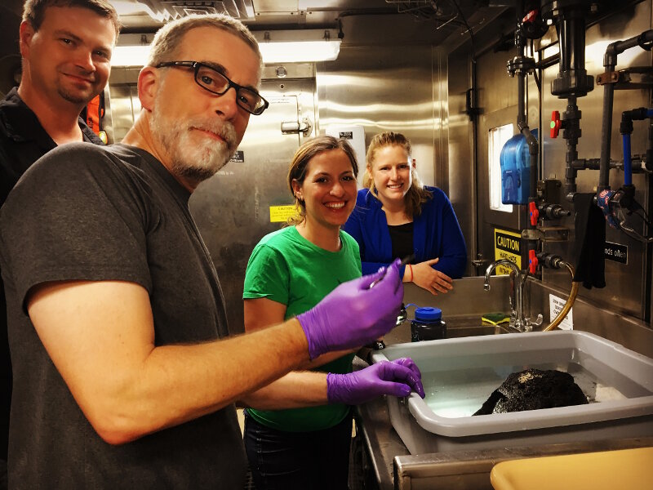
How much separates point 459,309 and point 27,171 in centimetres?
197

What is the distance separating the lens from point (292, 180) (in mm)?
1803

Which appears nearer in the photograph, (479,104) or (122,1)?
(122,1)

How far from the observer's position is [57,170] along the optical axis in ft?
2.43

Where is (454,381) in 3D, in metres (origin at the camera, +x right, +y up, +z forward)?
(0.40, -0.42, 1.45)

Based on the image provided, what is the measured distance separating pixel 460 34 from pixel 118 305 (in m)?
3.37

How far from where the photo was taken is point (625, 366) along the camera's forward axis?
1313 mm

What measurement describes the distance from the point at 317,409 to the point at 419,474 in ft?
2.10

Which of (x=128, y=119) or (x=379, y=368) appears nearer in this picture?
(x=379, y=368)

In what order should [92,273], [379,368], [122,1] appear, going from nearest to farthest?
[92,273] < [379,368] < [122,1]

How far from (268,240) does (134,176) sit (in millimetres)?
793

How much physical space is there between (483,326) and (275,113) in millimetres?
2533

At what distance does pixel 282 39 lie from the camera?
3.10 metres

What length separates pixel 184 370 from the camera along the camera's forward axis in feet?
2.40

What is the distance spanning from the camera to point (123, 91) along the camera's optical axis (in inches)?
152

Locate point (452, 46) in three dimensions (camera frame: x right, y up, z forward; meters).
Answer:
(0.97, 1.54, 3.61)

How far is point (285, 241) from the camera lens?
1625 mm

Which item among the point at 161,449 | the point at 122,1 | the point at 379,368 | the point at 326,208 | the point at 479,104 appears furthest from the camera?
the point at 479,104

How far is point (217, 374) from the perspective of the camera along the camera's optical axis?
29.7 inches

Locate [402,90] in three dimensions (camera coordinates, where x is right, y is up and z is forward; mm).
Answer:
(612, 1253, 3781)

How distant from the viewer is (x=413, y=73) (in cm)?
377

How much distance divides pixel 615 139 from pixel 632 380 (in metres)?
0.97
